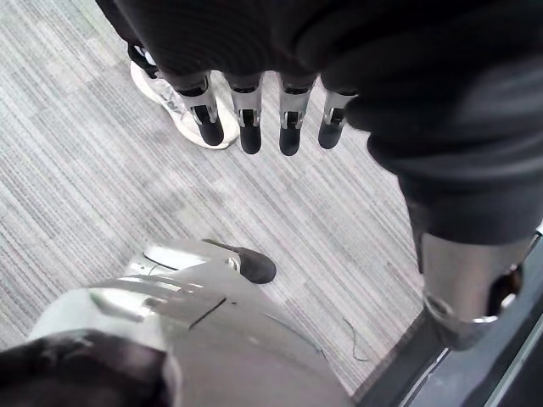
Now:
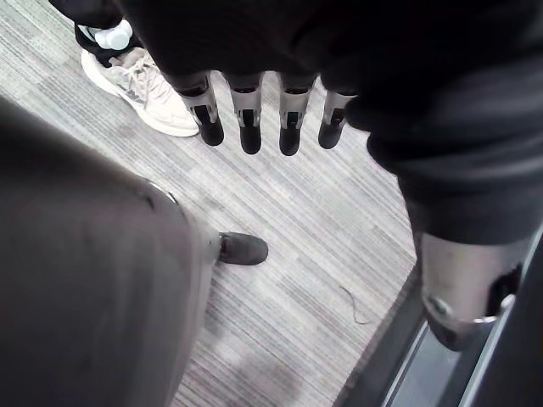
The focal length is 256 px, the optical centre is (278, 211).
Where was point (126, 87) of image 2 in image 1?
[167, 98]
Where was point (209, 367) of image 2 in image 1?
hidden
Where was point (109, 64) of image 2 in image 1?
[155, 76]
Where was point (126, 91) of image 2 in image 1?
[167, 101]
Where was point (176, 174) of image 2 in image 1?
[200, 183]
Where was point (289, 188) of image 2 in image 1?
[307, 212]
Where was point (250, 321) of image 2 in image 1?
hidden
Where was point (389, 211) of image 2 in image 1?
[404, 250]
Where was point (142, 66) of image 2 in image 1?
hidden
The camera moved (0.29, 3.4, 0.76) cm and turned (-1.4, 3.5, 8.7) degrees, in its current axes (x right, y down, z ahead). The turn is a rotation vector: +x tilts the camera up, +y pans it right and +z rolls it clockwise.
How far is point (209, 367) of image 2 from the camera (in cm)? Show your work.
In image 1: hidden, so can't triangulate
Depth by eye ~ 51.7 cm
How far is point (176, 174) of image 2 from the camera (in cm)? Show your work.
In image 1: (200, 183)
Lens distortion: small
Without the rotation = (200, 183) rotated by (1.4, -3.5, -8.7) degrees = (178, 190)
Disparity in y = 190 - 174 = 16 px
Pixels from centre = 190 - 211 = -21 px
Depth = (focal length * move down - pixels from centre * move ahead) / disparity = (256 * 3.4 - (-21) * 0.76) / 16 = (870.4 - (-15.96)) / 16 = 886.36 / 16 = 55.4 cm
